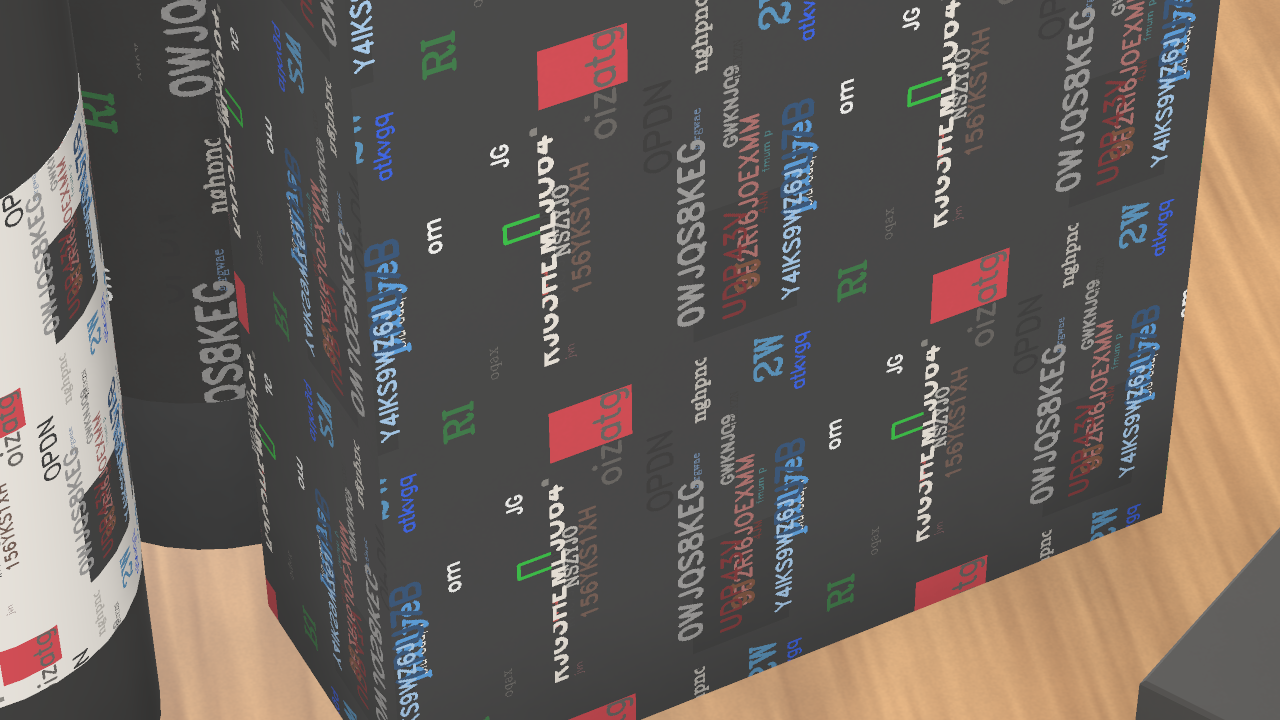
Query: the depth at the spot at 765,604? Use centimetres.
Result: 72.9 cm
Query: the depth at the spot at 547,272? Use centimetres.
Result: 64.7 cm
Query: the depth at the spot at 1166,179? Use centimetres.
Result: 71.2 cm
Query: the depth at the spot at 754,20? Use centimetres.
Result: 63.5 cm
